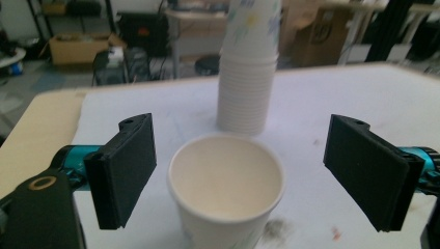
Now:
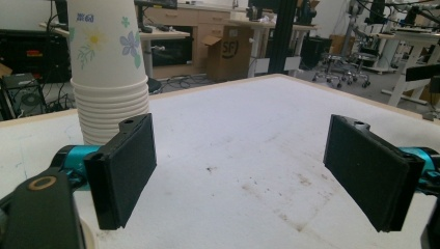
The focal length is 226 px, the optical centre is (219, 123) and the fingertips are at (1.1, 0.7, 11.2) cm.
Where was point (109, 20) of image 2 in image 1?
[264, 6]
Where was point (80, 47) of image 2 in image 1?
[237, 27]
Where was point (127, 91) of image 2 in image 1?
[263, 65]
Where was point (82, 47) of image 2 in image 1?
[239, 27]
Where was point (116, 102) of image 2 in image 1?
[254, 73]
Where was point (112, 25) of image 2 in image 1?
[265, 10]
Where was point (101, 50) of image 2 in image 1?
[253, 30]
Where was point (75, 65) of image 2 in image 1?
[229, 41]
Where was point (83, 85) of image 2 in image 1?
[233, 57]
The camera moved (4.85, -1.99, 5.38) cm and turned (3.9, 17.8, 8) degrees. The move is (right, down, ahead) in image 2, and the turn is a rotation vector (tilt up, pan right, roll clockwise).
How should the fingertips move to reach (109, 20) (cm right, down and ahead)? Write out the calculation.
Match in image 1: (264, 6)
Lens distortion: small
With the camera's turn undone = (264, 6) rotated by (-3.9, -17.8, -8) degrees = (178, 25)
Disparity in x = 178 − 109 = 69 px
Pixels from centre = 178 − 219 = -41 px
Depth = (focal length × move right − pixels from centre × move ahead) / disparity = (226 × 4.85 − (-41) × 5.38) / 69 = (1096.1 − (-220.58)) / 69 = 1316.68 / 69 = 19.1 cm
Right of the camera = (x − centre x) × depth / focal length = (109 − 219) × 19.1 / 226 = -9.3 cm
Down from the camera = (y − centre y) × depth / focal length = (20 − 123) × 19.1 / 226 = -8.7 cm
From the fingertips = (right, down, depth) − fingertips = (-9.3, -8.7, 19.1) − (1.1, 0.7, 11.2) = (-10.4, -9.4, 7.9) cm
Would closing now pinch that exact spot? no
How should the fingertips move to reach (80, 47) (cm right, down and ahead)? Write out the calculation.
Match in image 1: (237, 27)
Lens distortion: small
With the camera's turn undone = (237, 27) rotated by (-3.9, -17.8, -8) degrees = (154, 45)
Disparity in x = 154 − 80 = 74 px
Pixels from centre = 154 − 219 = -65 px
Depth = (focal length × move right − pixels from centre × move ahead) / disparity = (226 × 4.85 − (-65) × 5.38) / 74 = (1096.1 − (-349.7)) / 74 = 1445.8 / 74 = 19.5 cm
Right of the camera ≈ -12.1 cm
Down from the camera ≈ -6.7 cm
From the fingertips = (right, down, depth) − fingertips = (-12.1, -6.7, 19.5) − (1.1, 0.7, 11.2) = (-13.2, -7.4, 8.3) cm
Would closing now pinch that exact spot? no
